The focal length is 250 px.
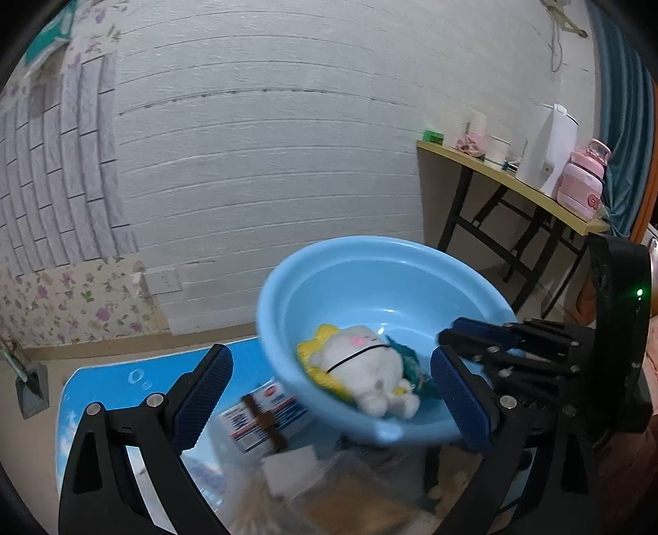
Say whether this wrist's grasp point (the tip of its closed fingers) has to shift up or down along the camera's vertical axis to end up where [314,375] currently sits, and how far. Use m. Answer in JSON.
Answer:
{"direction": "down", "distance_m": 0.048}

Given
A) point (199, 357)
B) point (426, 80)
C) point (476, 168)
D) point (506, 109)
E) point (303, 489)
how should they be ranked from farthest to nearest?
point (506, 109) → point (426, 80) → point (476, 168) → point (199, 357) → point (303, 489)

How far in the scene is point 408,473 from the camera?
168 mm

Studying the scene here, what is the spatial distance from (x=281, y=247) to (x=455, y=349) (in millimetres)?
682

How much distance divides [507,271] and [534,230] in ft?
3.34

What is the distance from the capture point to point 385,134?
66.4cm

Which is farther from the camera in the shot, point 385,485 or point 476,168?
point 476,168

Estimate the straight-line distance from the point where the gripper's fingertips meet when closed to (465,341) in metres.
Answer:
0.10

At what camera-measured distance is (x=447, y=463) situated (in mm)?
172

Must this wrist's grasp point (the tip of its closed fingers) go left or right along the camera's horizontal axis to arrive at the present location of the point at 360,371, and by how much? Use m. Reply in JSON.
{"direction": "right", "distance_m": 0.026}

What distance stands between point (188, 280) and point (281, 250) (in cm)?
32.3

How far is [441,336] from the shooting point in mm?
172

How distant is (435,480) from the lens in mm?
158

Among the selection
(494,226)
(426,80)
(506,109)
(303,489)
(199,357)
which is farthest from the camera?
(494,226)

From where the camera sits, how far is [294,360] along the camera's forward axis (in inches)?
6.97

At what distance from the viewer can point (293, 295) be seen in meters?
0.25

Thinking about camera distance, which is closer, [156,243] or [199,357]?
[199,357]

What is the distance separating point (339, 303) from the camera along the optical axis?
30.9 centimetres

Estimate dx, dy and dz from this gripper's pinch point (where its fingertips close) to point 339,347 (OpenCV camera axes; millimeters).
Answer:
(8, 27, 79)

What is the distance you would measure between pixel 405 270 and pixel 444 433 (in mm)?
226

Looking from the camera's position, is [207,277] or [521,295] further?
[207,277]

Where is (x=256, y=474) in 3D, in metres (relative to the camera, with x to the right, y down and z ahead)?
(-0.059, 0.158, 0.147)

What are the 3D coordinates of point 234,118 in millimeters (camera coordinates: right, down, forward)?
(-235, -384, 498)

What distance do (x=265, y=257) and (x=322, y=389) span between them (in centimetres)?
63.7

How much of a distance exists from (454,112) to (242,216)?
31.60 inches

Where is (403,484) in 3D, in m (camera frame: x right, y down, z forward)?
(0.065, 0.186, 0.158)

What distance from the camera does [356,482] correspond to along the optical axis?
0.14 meters
